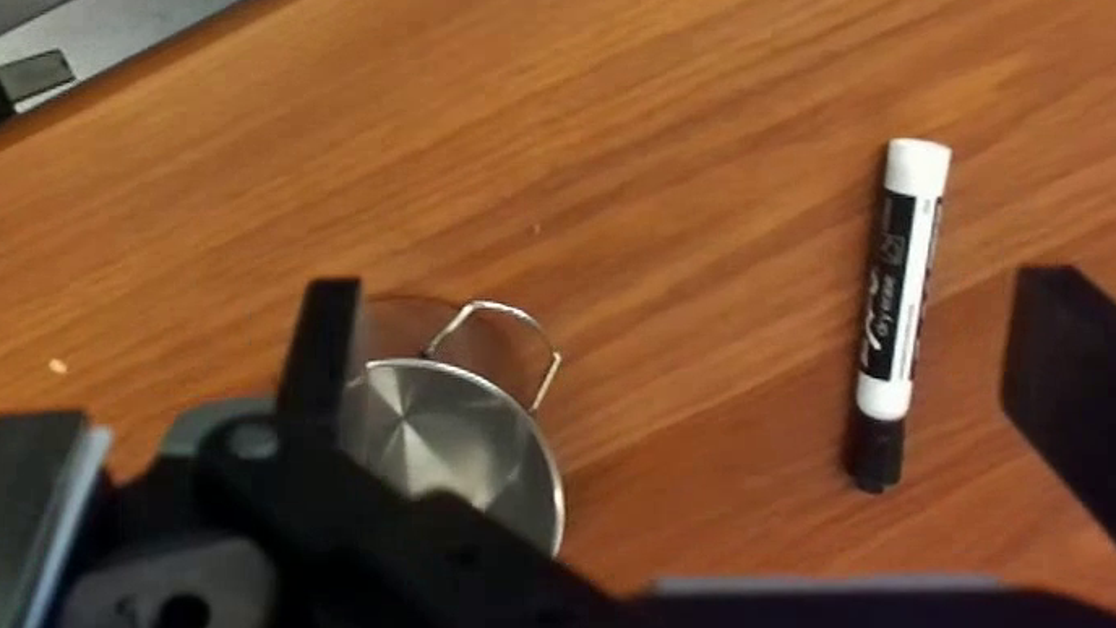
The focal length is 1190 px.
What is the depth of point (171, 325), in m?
0.405
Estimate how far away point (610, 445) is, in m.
0.419
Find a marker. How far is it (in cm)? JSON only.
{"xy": [914, 174], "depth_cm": 38.9}
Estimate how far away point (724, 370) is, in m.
0.414
